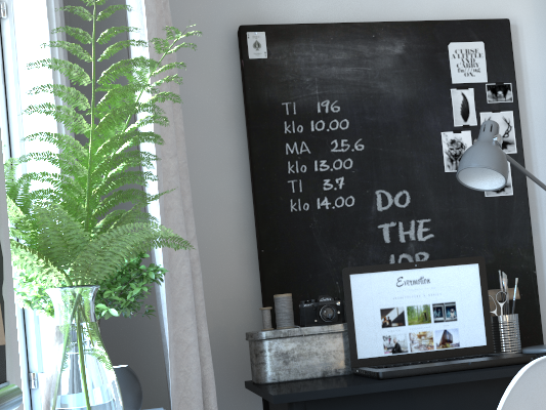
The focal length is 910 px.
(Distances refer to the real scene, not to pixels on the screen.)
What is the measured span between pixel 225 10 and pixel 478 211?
3.55 ft

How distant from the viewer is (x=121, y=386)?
5.81 feet

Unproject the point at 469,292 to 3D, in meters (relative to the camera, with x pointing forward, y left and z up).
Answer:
(2.69, -0.59, -0.26)

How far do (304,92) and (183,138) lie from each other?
0.83 m

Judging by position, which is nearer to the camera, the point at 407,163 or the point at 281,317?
the point at 281,317

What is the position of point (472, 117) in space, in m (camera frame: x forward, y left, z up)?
(3.11, -0.69, 0.30)

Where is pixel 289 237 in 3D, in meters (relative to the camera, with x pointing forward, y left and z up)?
(2.97, -0.05, -0.11)

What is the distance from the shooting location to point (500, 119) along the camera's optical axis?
3125mm

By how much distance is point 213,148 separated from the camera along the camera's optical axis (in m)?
3.03

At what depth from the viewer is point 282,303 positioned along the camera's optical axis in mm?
2716

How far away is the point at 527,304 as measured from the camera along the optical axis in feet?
10.00

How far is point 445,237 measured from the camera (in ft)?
9.97

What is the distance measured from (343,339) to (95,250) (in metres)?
1.60

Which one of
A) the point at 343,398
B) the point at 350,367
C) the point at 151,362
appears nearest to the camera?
the point at 343,398

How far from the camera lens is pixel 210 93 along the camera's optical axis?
306 cm

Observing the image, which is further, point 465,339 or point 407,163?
point 407,163

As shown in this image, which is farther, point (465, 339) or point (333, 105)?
point (333, 105)

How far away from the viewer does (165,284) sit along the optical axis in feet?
6.67

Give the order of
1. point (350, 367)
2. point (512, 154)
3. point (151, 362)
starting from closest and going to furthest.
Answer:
point (350, 367), point (151, 362), point (512, 154)

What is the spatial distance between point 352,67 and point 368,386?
126cm

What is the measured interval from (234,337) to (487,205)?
97cm

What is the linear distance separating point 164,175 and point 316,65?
41.0 inches

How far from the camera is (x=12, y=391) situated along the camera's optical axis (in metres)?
0.76
